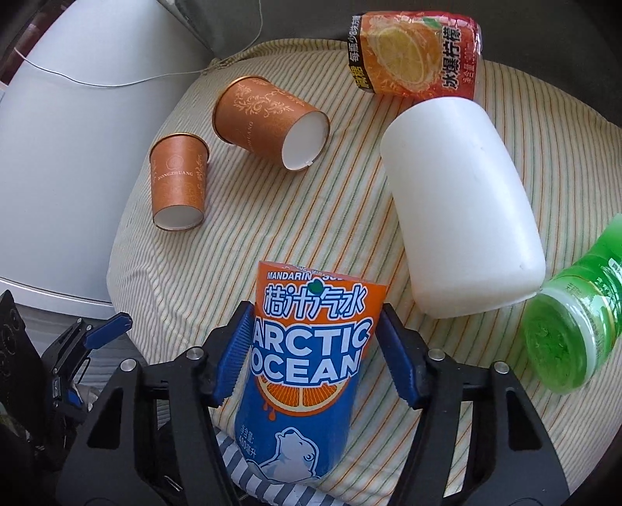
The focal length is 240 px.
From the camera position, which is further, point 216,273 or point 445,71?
point 216,273

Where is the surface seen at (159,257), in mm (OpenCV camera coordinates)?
(-177, 13, 237)

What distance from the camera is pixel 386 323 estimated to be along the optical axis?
0.10 meters

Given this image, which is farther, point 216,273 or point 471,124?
point 216,273

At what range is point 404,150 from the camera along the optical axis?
9.7cm

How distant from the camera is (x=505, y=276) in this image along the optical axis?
2.43 inches

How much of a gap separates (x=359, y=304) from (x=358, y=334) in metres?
0.01

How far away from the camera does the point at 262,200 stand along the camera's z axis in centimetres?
19.7

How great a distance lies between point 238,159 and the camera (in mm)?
224

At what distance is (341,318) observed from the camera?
0.268 feet

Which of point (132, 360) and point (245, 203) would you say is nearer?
point (132, 360)

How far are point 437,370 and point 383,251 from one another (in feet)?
0.30

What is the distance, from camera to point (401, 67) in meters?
0.12

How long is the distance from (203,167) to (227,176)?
27mm

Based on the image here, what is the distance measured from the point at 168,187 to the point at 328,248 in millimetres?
148

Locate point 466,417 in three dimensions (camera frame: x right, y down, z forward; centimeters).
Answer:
(9.4, 10.4, 9.5)

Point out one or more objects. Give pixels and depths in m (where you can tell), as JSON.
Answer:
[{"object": "white cup", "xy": [462, 202], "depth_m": 0.075}, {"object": "green cup", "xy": [571, 327]}, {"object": "blue Arctic Ocean cup", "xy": [307, 374], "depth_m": 0.080}, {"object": "orange-labelled cup", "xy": [416, 53], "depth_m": 0.104}]

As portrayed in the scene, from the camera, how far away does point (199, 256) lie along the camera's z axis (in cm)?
20.9
